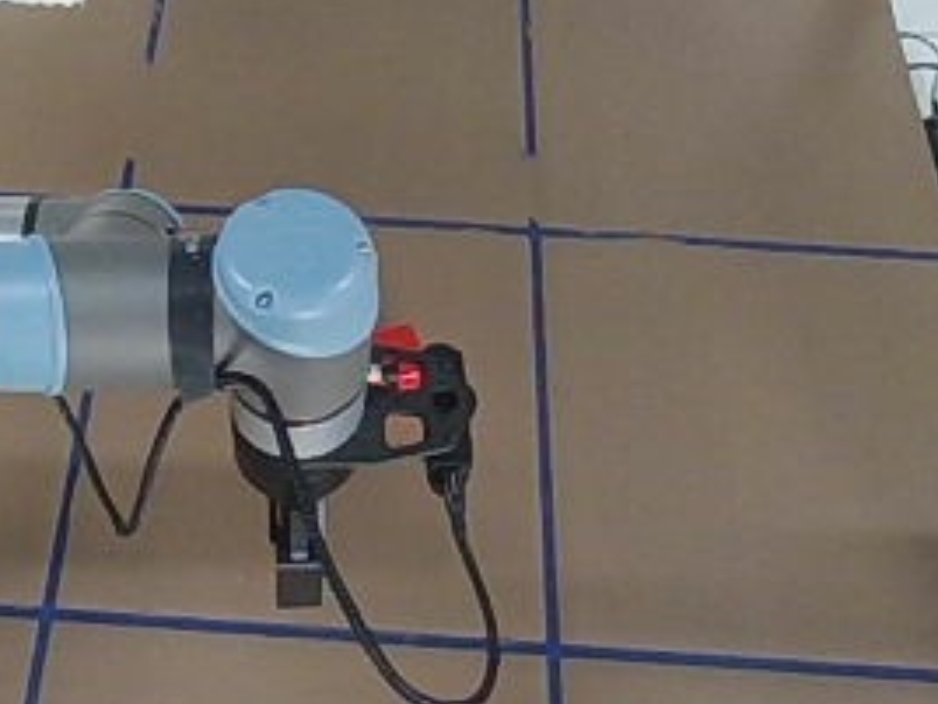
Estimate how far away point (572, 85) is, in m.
1.351
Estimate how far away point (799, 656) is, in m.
1.006
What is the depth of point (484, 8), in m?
1.408
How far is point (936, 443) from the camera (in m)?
1.112
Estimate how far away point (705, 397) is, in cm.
113.9
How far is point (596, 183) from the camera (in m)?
1.271
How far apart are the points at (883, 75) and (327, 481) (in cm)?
92.5
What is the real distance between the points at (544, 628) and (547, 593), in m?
0.030
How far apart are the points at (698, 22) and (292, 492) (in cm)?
89.2
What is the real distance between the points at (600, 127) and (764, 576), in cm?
47.7
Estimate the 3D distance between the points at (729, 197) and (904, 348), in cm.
21.2
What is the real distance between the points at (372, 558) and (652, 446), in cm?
26.5
